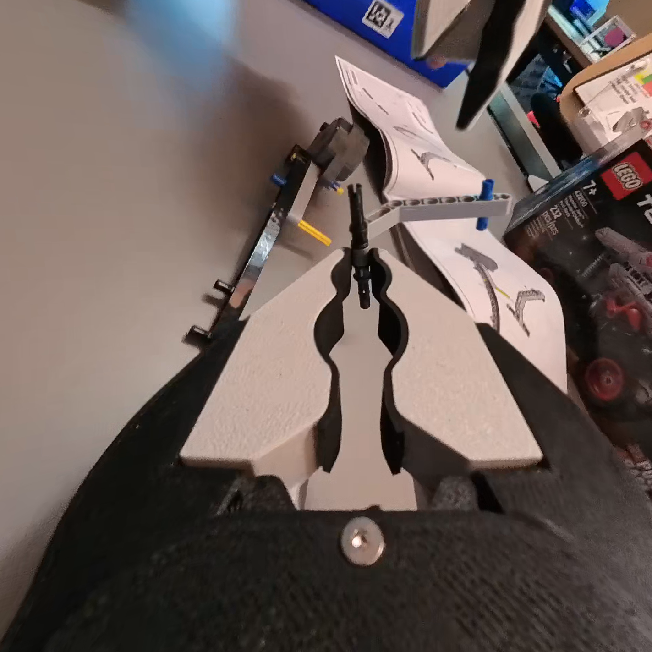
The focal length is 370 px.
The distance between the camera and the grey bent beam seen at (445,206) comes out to 15.3 centimetres.
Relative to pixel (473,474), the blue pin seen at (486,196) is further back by 8.7 centimetres.
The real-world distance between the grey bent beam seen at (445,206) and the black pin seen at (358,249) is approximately 4.9 centimetres.
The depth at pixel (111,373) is 15.2 centimetres.
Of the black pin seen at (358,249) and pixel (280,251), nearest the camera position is the black pin seen at (358,249).
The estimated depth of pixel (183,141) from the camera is 21.2 centimetres.
